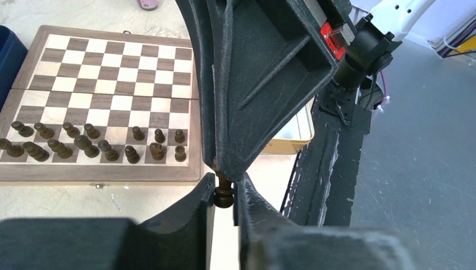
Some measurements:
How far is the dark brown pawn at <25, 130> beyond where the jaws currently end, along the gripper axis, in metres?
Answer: 0.150
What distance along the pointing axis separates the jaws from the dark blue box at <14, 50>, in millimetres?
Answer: 271
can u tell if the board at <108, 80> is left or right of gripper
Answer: left
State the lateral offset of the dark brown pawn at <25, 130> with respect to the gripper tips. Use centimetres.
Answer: left: 29.3
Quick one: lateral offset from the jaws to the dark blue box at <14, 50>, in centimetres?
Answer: left: 34.7
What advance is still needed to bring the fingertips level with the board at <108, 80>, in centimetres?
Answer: 26.2
